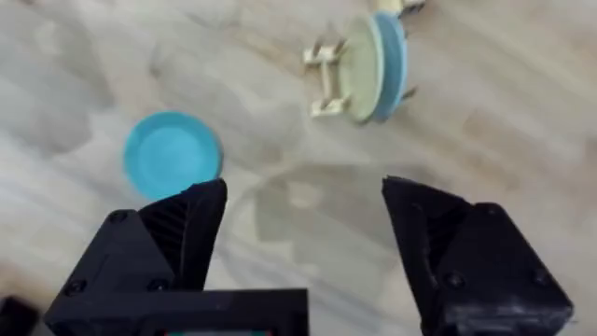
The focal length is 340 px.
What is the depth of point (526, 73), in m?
0.46
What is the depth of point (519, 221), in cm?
45.4
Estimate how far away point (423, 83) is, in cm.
44.8
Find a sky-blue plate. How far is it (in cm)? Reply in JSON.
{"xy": [173, 154], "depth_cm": 42.0}
